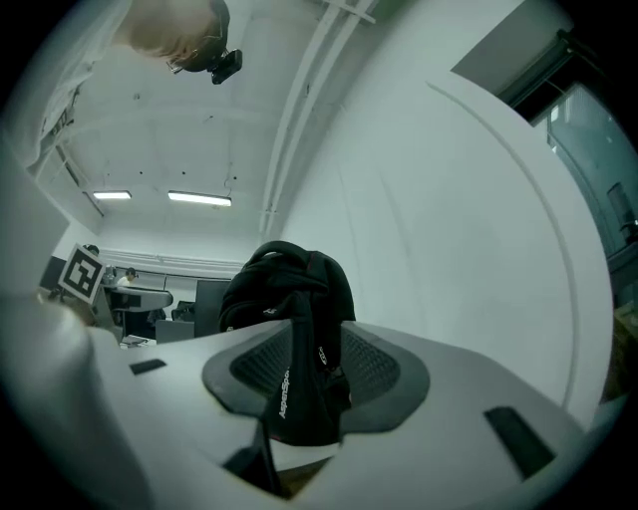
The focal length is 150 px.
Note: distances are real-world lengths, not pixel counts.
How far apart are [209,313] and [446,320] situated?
0.905 meters

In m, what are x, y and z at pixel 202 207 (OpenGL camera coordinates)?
(-2.490, 0.972, -2.678)

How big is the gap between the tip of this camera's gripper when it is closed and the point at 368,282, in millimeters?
702

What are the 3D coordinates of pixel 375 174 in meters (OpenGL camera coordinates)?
(0.303, 0.426, -0.738)

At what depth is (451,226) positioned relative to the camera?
0.397m

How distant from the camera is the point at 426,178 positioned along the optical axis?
0.474 m

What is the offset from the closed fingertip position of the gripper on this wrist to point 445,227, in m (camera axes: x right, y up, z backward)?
(0.428, 0.139, -0.310)

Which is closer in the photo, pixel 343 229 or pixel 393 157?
pixel 393 157

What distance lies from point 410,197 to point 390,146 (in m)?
0.324

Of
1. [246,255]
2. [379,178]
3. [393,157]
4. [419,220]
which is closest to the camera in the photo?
[419,220]

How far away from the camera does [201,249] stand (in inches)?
111.73

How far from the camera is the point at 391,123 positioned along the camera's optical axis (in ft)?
1.996

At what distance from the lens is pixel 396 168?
609 mm

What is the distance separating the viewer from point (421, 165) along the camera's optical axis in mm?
489

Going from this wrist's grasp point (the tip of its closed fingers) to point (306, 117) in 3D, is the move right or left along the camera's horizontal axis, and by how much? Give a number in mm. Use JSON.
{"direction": "left", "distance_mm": 122}

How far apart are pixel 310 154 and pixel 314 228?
1125mm

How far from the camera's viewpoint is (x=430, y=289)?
45.4 cm

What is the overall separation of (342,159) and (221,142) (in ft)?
6.672

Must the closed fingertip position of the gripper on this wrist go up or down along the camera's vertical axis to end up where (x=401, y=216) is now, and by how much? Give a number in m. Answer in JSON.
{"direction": "up", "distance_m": 0.209}

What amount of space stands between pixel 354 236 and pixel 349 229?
0.075m

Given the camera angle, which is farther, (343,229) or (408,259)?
(343,229)

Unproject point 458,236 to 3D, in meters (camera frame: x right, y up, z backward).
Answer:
(0.437, 0.052, -0.375)

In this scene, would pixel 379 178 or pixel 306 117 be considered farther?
pixel 306 117

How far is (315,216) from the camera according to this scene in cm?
147.8

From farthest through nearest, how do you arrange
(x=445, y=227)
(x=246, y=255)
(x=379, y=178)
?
(x=246, y=255) > (x=379, y=178) > (x=445, y=227)

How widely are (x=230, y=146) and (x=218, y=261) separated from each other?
90.27 inches

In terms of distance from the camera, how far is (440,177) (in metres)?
0.421
